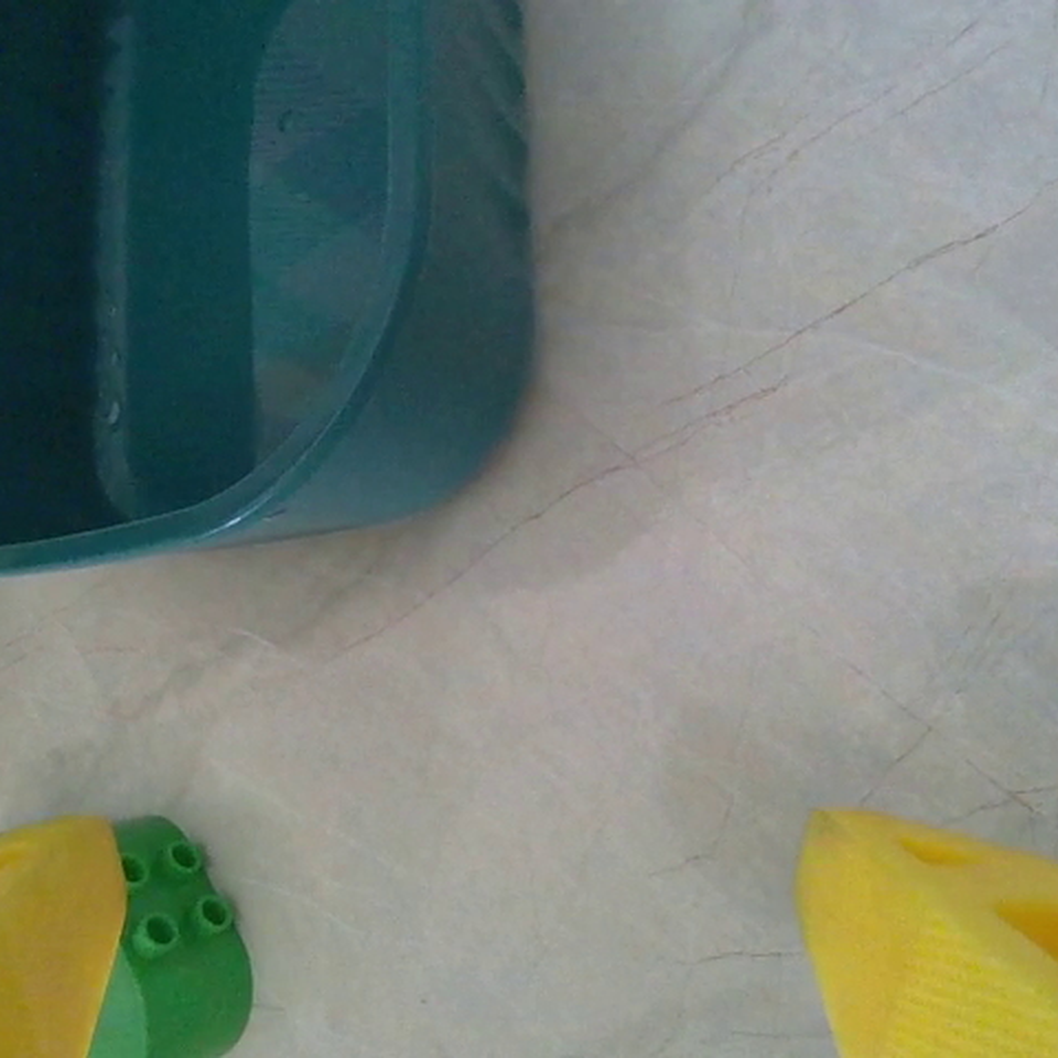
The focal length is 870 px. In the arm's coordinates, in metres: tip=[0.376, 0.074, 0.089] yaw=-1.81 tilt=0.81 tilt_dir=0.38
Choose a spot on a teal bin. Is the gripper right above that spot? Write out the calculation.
Teal bin: at (199, 247)
Spot straight below the gripper: (677, 785)
Gap right in the image ≈ -0.123 m
Gap up in the image ≈ 0.139 m
Image right, in the arm's axes = (cos(yaw), sin(yaw)) = (cos(-1.81), sin(-1.81)) = (-0.237, -0.972)
Image up, in the arm's axes = (-sin(yaw), cos(yaw)) = (0.972, -0.237)
Move = gap right * image right + gap up * image up = -0.123 * (-0.237, -0.972) + 0.139 * (0.972, -0.237) = (0.164, 0.087) m
New position = tip + move = (0.376, 0.074) + (0.164, 0.087) = (0.540, 0.161) m
Distance to move = sqrt(0.164^2 + 0.087^2) = 0.186 m
Lined up (within 0.02 m)? 0.186 >= 0.02, so no
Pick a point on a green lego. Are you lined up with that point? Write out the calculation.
Green lego: at (179, 981)
Spot straight below the gripper: (677, 785)
Gap right in the image ≈ -0.107 m
Gap up in the image ≈ -0.046 m
Image right, in the arm's axes = (cos(yaw), sin(yaw)) = (cos(-1.81), sin(-1.81)) = (-0.237, -0.972)
Image up, in the arm's axes = (-sin(yaw), cos(yaw)) = (0.972, -0.237)
Move = gap right * image right + gap up * image up = -0.107 * (-0.237, -0.972) + (-0.046) * (0.972, -0.237) = (-0.019, 0.115) m
New position = tip + move = (0.376, 0.074) + (-0.019, 0.115) = (0.357, 0.189) m
Distance to move = sqrt((-0.019)^2 + 0.115^2) = 0.117 m
Lined up (within 0.02 m)? 0.117 >= 0.02, so no
